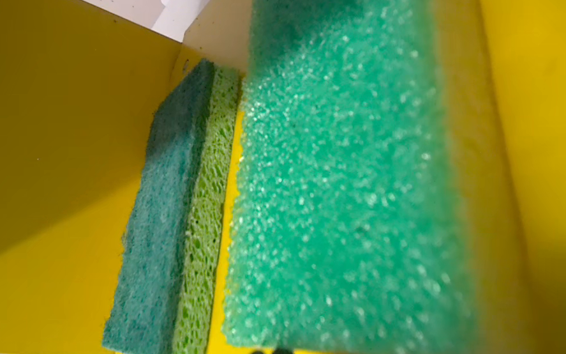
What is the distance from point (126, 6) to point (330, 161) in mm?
506

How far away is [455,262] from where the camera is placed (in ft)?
0.23

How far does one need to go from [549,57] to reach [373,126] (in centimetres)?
3.4

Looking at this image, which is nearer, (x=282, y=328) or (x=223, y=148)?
(x=282, y=328)

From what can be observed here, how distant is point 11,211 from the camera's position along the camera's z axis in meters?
0.23

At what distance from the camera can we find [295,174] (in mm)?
104

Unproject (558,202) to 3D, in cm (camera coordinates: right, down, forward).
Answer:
(4.6, 0.3, 7.4)

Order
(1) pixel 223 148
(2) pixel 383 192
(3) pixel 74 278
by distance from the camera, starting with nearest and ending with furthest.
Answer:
(2) pixel 383 192 → (1) pixel 223 148 → (3) pixel 74 278

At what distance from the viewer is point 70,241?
0.25 metres

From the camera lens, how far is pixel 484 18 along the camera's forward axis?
92mm

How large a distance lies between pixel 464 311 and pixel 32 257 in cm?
23.5

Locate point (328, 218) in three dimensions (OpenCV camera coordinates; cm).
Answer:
(0.9, 0.8, 9.1)

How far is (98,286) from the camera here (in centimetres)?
25.0

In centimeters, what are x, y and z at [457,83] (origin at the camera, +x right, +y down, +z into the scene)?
(3.2, -1.7, 7.9)

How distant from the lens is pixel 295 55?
11.6 cm

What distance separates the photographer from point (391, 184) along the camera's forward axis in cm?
7.9

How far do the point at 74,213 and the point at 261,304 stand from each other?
18.6cm

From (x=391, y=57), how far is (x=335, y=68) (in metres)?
0.02

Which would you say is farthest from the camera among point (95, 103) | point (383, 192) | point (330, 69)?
point (95, 103)

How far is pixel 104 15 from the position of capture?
27.8 centimetres

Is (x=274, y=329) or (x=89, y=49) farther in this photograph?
(x=89, y=49)

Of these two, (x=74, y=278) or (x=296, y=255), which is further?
(x=74, y=278)
